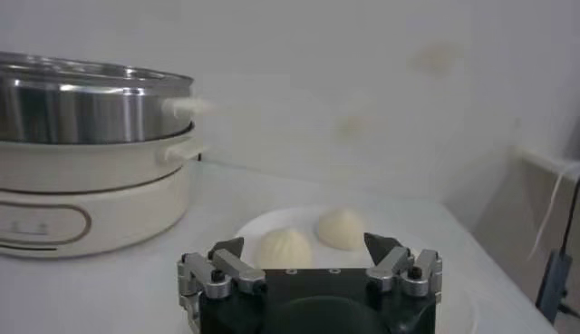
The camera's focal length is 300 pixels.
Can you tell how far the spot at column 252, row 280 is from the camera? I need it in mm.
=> 148
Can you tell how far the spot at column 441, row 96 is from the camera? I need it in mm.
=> 661
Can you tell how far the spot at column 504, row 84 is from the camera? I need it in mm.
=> 639
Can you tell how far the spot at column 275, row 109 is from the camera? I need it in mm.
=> 713
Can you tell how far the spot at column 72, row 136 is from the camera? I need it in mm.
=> 306
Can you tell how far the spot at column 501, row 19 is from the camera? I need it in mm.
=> 611
